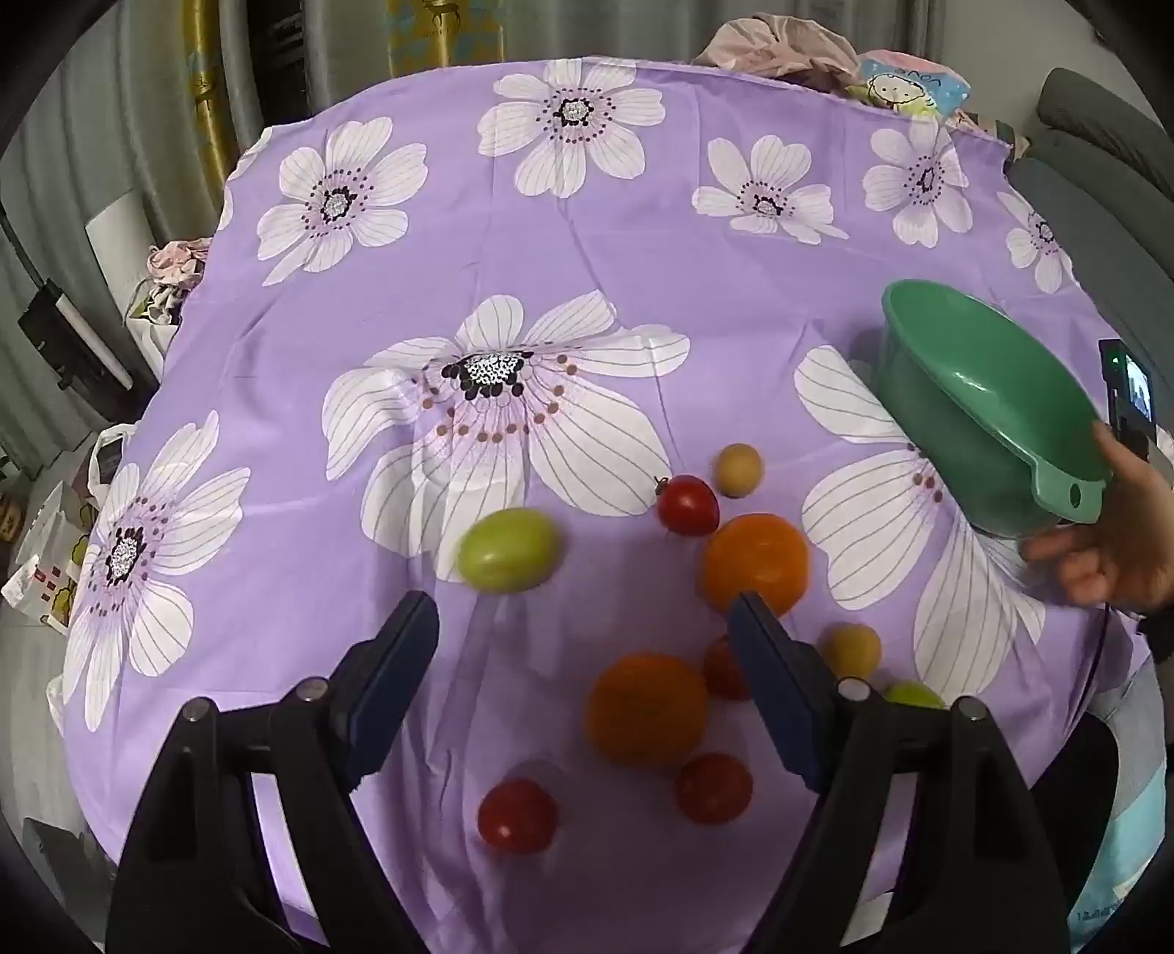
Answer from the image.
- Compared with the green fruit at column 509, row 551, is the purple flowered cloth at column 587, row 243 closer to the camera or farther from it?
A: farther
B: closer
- A
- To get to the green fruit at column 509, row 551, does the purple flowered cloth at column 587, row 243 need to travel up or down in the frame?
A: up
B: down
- B
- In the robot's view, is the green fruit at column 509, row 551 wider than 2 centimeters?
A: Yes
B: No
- A
